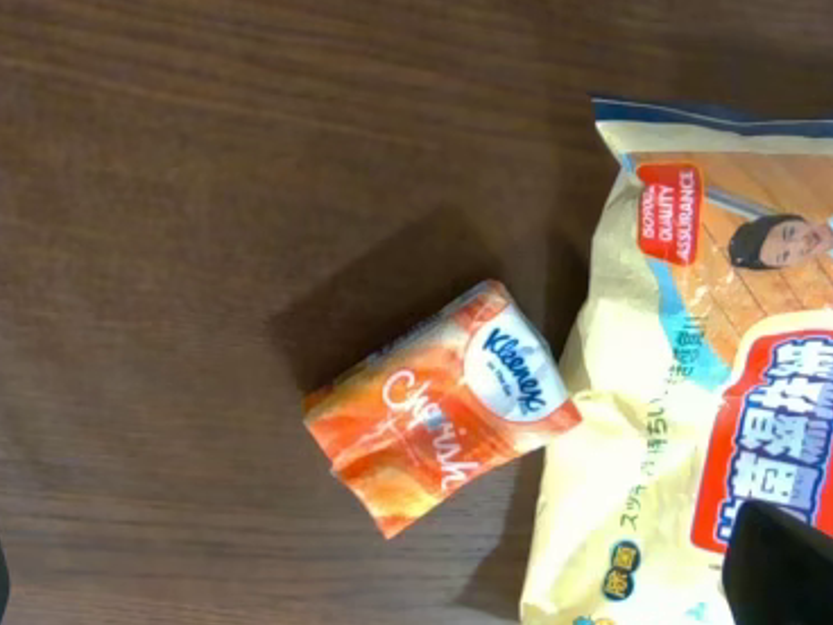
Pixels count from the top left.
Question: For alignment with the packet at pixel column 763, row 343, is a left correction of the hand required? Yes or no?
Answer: No.

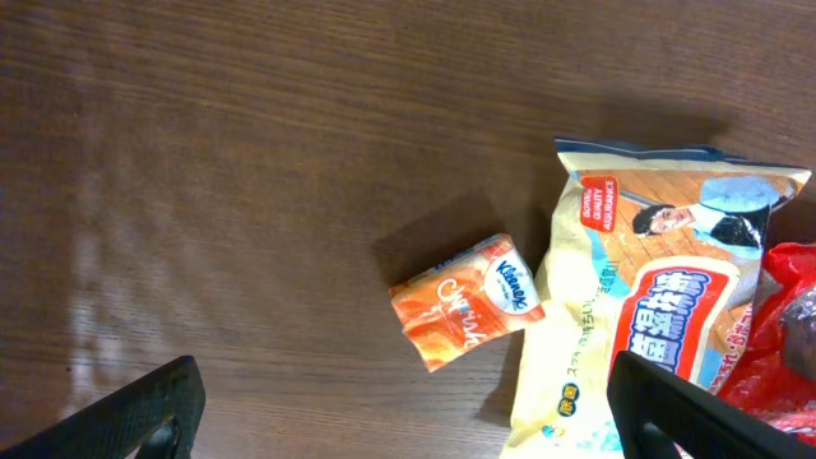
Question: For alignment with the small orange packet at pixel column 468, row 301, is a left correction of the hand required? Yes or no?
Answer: No.

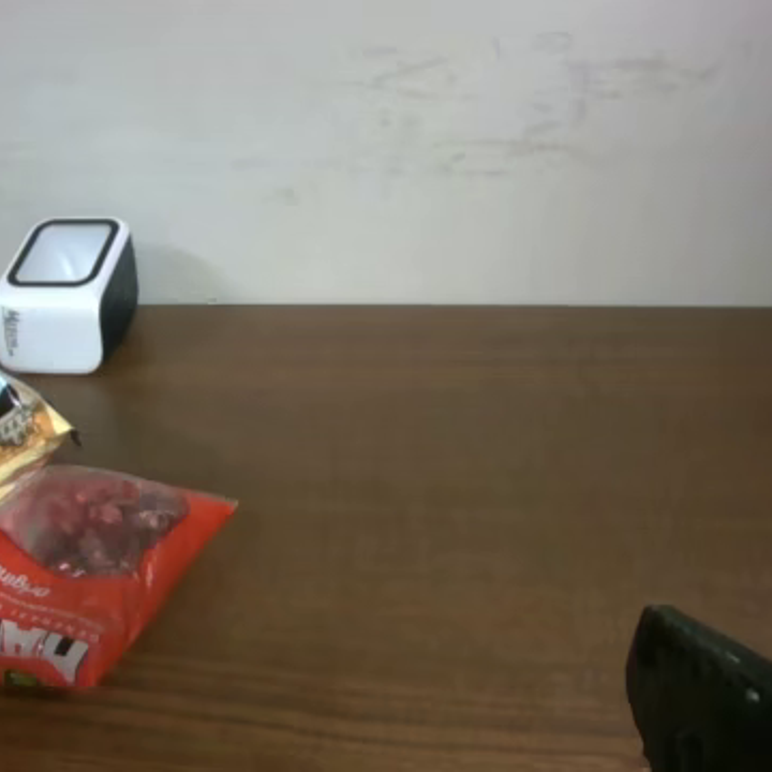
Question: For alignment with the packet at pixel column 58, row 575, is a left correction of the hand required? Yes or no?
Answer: Yes.

